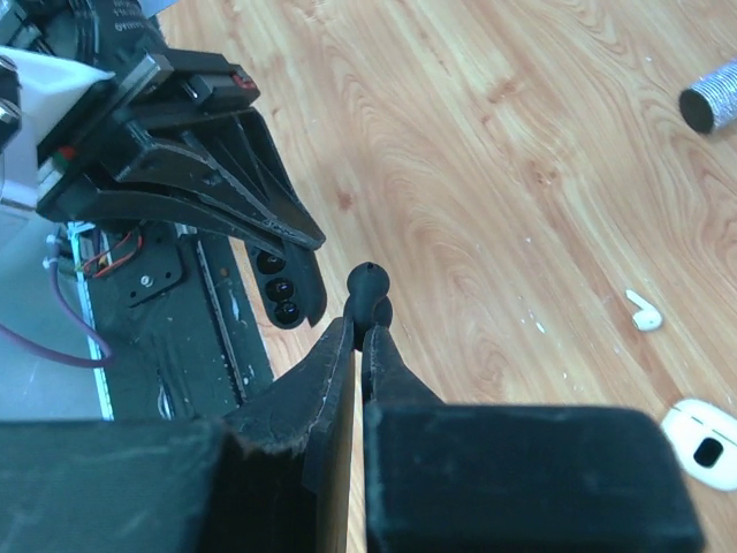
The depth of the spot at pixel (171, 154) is 18.6 cm.
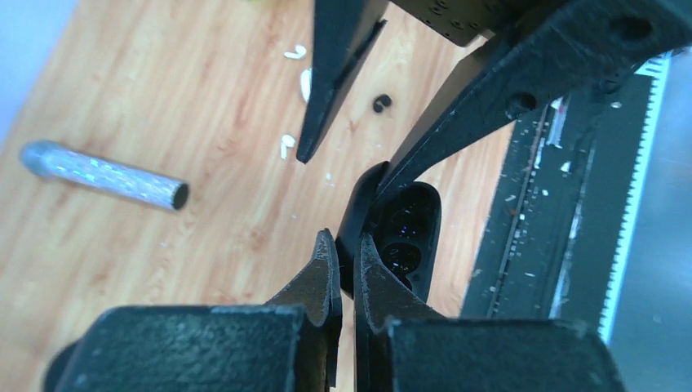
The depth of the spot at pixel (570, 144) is 45.1 cm.
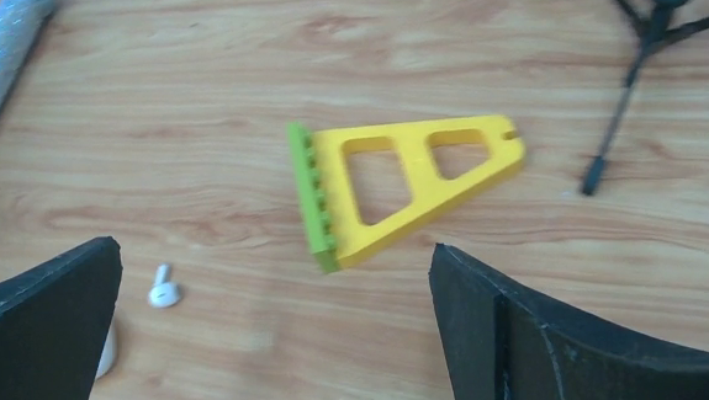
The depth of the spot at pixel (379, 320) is 30.4 cm.
